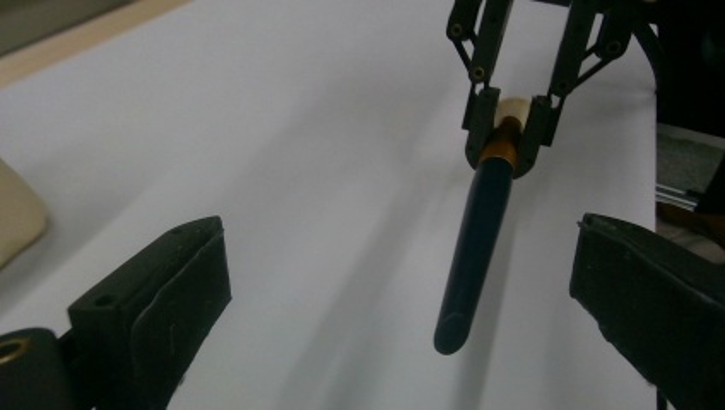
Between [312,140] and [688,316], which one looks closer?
[688,316]

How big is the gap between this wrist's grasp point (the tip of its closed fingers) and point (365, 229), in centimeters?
11.4

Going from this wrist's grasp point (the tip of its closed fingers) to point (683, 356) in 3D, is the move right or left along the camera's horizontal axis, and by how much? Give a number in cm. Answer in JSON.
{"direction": "right", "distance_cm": 4.7}

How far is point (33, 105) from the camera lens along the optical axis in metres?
0.297

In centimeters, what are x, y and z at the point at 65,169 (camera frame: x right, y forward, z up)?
(-20.3, 25.2, 2.4)

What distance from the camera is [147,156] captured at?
0.263 m

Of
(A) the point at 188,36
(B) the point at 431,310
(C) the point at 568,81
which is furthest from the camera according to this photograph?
(A) the point at 188,36

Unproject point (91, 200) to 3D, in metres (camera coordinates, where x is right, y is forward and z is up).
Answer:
(-0.173, 0.235, 0.003)

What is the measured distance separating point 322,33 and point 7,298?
1.109 feet

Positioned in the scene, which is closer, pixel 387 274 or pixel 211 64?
pixel 387 274

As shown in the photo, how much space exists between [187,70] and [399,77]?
0.639 ft

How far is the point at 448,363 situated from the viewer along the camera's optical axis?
6.98 inches

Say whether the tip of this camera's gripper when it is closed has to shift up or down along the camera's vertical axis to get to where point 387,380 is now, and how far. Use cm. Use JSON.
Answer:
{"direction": "down", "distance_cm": 7.4}

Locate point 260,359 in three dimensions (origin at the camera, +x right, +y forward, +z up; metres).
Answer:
(-0.048, 0.175, -0.073)

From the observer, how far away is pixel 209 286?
0.271 ft

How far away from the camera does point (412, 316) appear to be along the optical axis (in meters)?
0.191

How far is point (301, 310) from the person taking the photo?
0.192 m

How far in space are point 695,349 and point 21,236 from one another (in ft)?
0.920

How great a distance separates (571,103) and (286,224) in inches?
10.50

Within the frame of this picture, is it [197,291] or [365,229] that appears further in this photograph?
[365,229]

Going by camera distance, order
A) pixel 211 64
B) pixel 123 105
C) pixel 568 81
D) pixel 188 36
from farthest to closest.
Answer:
pixel 188 36, pixel 211 64, pixel 123 105, pixel 568 81

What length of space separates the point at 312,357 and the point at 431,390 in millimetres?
57

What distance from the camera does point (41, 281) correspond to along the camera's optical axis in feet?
0.648

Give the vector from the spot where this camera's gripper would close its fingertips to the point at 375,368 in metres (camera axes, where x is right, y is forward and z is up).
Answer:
(-0.004, 0.061, -0.070)

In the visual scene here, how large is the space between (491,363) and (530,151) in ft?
0.340

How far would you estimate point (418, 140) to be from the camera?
284mm

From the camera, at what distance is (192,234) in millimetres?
81
